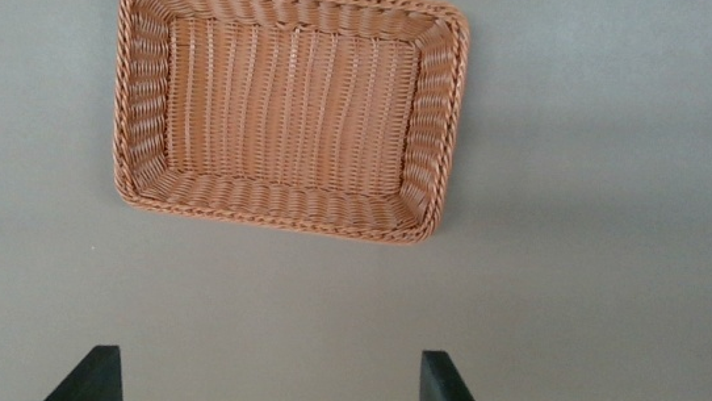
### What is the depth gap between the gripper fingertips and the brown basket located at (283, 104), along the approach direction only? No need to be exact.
It's 41 centimeters.

